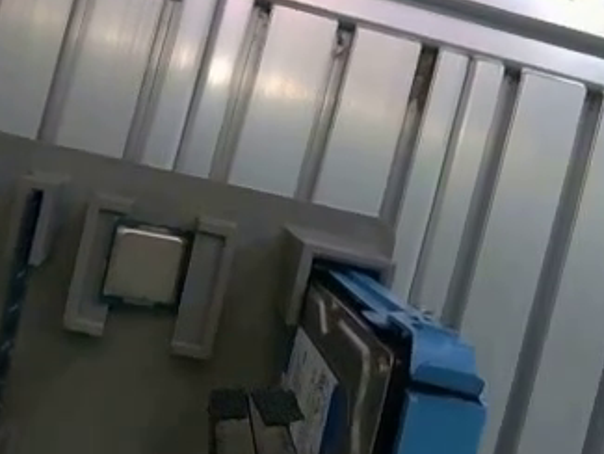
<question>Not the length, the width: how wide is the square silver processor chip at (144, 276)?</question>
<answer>about 32 millimetres</answer>
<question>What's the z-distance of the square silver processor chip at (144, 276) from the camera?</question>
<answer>about 317 millimetres</answer>
